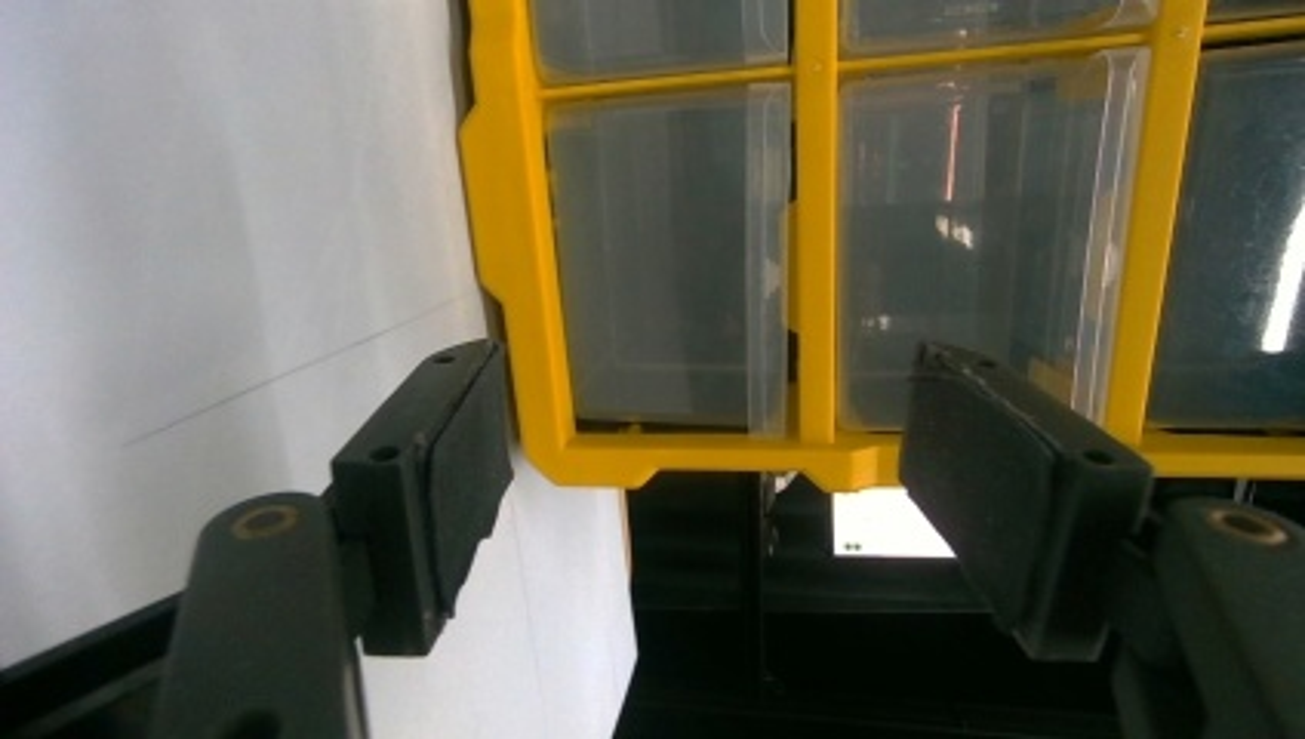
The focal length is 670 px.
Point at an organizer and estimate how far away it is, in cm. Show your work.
Position in the image: (774, 207)
Opposite edges: (475, 244), (1208, 244)
Size in the image = 1208 - 475 = 733 px
Physical size ≈ 22.6 cm
Depth = focal length × physical size / size in the image = 670 × 22.6 / 733 = 20.7 cm
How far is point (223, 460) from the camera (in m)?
0.127
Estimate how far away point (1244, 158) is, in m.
0.189
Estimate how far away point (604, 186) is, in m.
0.225
